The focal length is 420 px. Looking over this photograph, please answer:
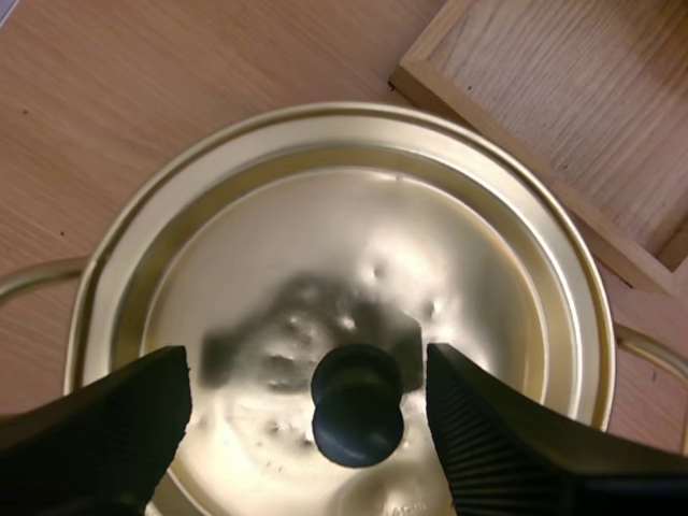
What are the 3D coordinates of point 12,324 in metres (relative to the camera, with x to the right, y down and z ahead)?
(-0.159, 0.032, 0.195)

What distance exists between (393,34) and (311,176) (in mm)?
106

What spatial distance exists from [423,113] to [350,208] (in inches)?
1.37

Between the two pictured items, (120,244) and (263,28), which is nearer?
(120,244)

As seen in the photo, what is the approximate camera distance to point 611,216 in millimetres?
198

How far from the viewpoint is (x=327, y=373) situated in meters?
0.118

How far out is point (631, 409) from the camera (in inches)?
8.61

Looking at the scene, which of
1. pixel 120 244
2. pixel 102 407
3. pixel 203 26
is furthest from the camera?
pixel 203 26

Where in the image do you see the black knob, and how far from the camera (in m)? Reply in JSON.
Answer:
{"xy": [357, 403], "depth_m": 0.103}

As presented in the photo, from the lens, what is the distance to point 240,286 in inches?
5.04

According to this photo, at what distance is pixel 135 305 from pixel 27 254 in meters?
0.109

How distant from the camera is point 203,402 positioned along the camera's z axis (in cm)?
13.1

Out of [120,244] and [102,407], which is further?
[120,244]

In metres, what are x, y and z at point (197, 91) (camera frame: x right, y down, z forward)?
(-0.070, -0.075, 0.189)

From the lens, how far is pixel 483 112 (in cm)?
17.5

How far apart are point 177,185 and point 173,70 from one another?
0.098 meters

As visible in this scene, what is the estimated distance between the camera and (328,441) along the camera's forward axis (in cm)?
10.4

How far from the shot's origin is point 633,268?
0.622 ft
